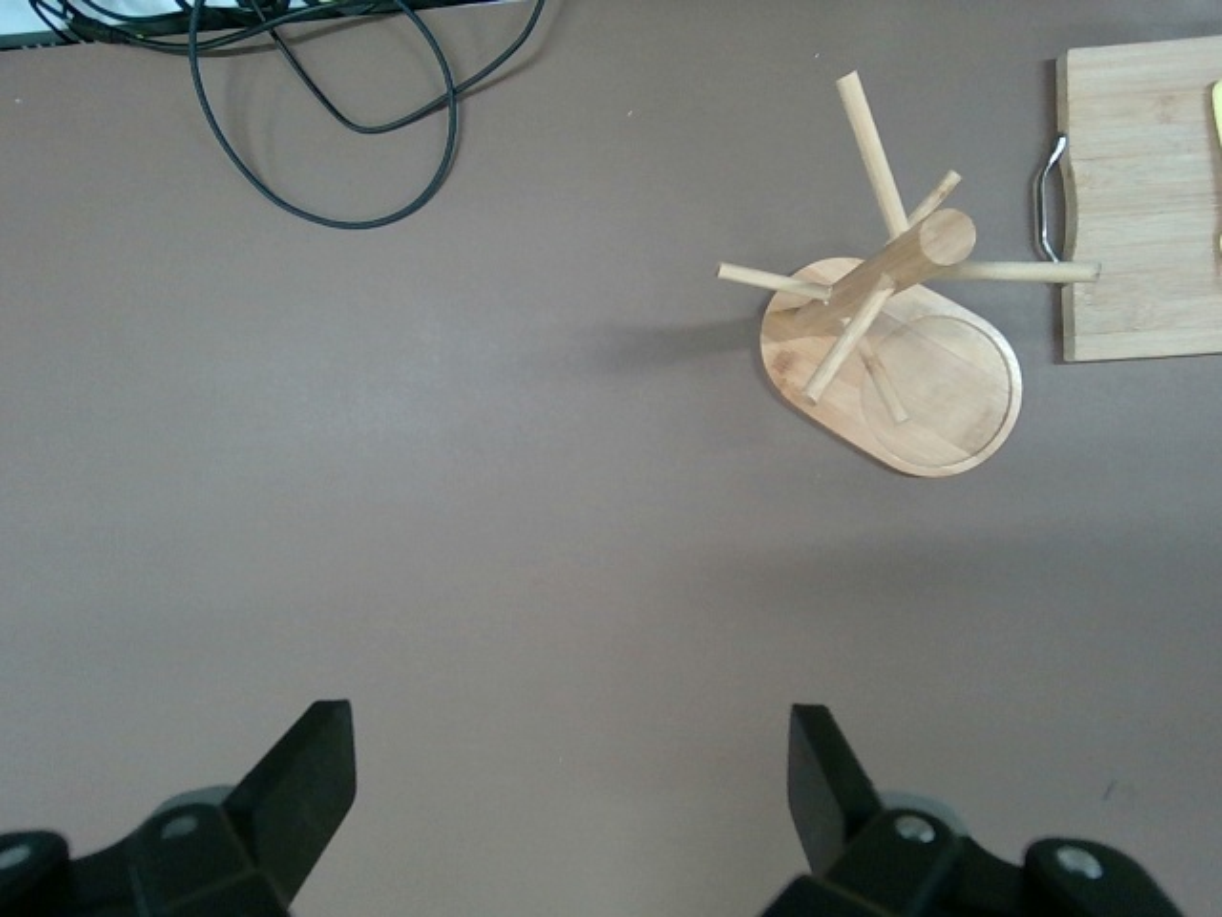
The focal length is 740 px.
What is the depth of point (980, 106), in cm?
58.6
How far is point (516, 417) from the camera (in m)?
0.618
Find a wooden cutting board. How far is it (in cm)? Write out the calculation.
Pixel: (1135, 113)
Edges: (1139, 44), (1139, 356)
Span in pixels = 356 − 44 = 312 px
Real span ≈ 23.6 cm
Distance = focal length × real span / span in pixels = 740 × 23.6 / 312 = 56.0 cm
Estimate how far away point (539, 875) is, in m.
0.641
